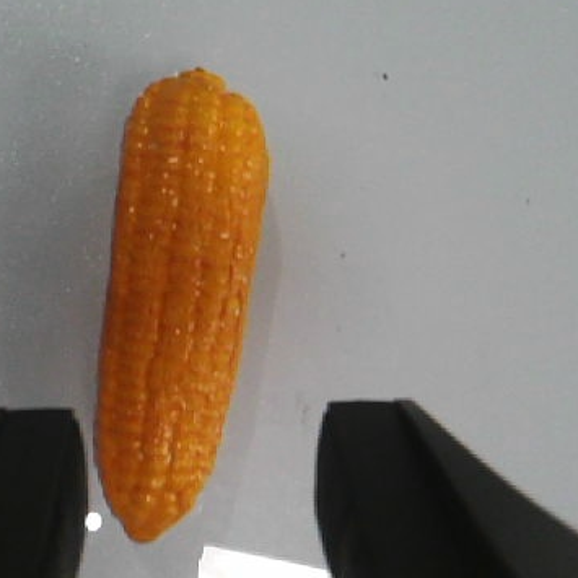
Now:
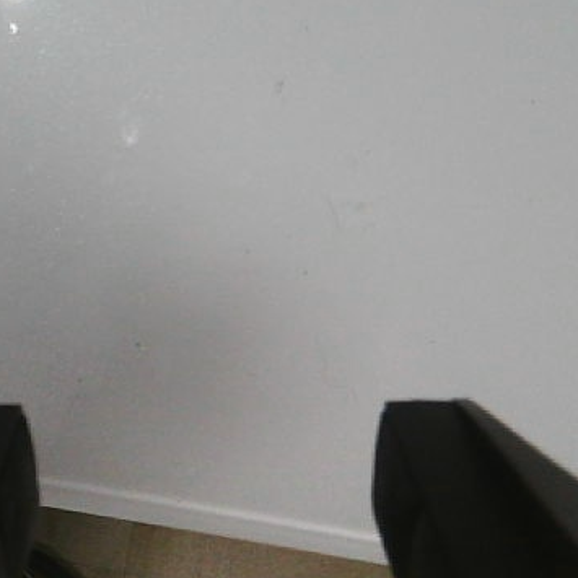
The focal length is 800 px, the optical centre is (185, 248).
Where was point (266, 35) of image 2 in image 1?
[283, 339]
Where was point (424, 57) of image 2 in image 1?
[487, 367]
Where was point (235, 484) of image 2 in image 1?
out of view
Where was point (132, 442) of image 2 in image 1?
out of view
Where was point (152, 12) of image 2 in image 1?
hidden
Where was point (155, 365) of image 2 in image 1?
out of view
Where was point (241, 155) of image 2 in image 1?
[251, 512]
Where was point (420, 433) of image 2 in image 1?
on the gripper
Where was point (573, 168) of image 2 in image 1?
out of view
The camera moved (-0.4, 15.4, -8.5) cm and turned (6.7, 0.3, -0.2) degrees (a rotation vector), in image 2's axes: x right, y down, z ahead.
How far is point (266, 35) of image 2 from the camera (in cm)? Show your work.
Match in image 1: (283, 339)
Lens distortion: small
With the camera's turn undone = (283, 339) rotated by (-6.7, -0.3, 0.2) degrees = (280, 436)
Shift in y = 436 − 35 = 401 px
Pixels from centre = 436 − 248 = 188 px
Depth = (focal length × move down − pixels from centre × move ahead) / shift = (800 × 15.4 − 188 × (-8.5)) / 401 = (12320 − (-1598)) / 401 = 13918 / 401 = 34.7 cm
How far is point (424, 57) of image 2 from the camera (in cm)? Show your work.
Match in image 1: (487, 367)
Lens distortion: small
With the camera's turn undone = (487, 367) rotated by (-6.7, -0.3, 0.2) degrees = (489, 466)
Shift in y = 466 − 57 = 409 px
Pixels from centre = 466 − 248 = 218 px
Depth = (focal length × move down − pixels from centre × move ahead) / shift = (800 × 15.4 − 218 × (-8.5)) / 409 = (12320 − (-1853)) / 409 = 14173 / 409 = 34.7 cm
